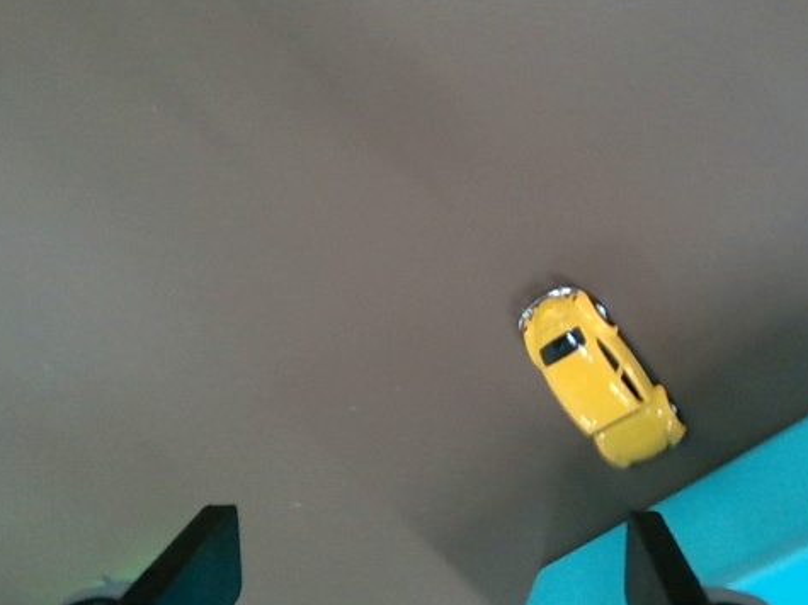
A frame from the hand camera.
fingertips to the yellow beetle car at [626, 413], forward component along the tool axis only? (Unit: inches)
about 7.1 in
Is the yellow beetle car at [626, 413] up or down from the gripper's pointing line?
down
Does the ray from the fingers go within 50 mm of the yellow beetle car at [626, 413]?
no
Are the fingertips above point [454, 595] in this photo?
yes
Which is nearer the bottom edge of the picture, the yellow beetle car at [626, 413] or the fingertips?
the fingertips
